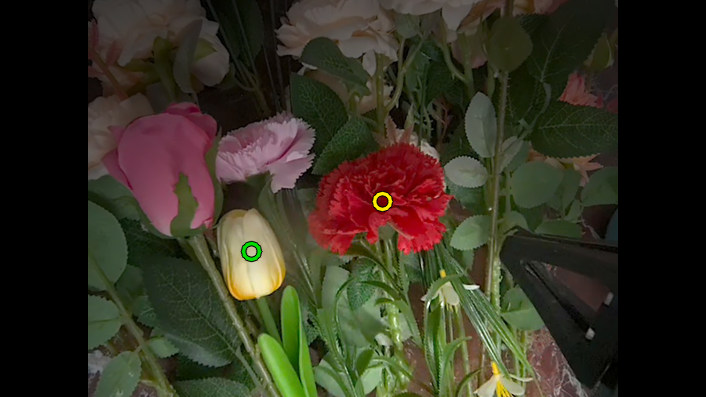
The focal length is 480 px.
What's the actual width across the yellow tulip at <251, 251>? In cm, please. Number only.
3.1
